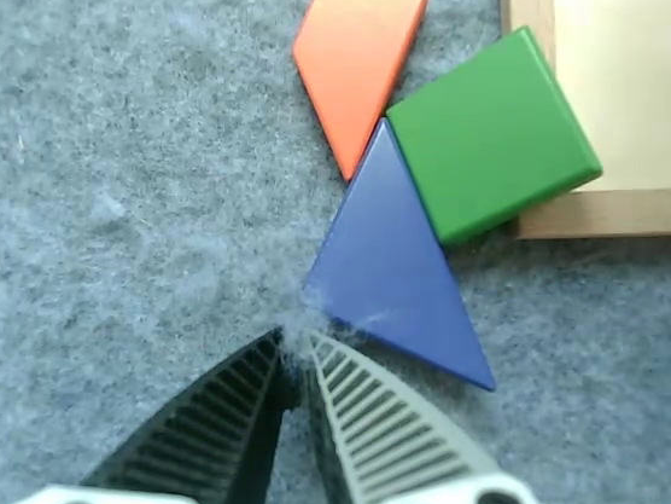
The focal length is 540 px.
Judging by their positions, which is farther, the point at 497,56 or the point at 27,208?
the point at 27,208

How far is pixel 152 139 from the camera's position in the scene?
0.14 metres

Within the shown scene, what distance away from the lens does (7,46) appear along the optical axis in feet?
0.46

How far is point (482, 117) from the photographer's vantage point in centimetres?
11.8

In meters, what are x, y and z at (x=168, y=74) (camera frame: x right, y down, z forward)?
(-0.042, -0.045, 0.137)

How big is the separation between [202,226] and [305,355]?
0.137 ft

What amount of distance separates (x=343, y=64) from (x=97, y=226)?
7.2cm

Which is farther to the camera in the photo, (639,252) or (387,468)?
(639,252)

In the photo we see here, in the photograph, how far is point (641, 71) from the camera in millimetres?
129

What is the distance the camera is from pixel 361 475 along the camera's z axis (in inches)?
3.22

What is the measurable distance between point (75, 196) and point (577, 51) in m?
0.13

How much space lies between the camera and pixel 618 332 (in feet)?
0.42

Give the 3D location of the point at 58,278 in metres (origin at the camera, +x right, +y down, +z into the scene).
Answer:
(-0.070, 0.007, 0.136)

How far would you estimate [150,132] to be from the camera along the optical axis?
137 mm

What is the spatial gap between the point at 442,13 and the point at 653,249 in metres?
0.07

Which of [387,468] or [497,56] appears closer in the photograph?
[387,468]

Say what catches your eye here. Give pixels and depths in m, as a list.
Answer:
- blue triangle (402, 282): 0.120 m
- green square (485, 137): 0.117 m
- orange parallelogram (361, 39): 0.127 m

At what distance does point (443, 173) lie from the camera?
121mm
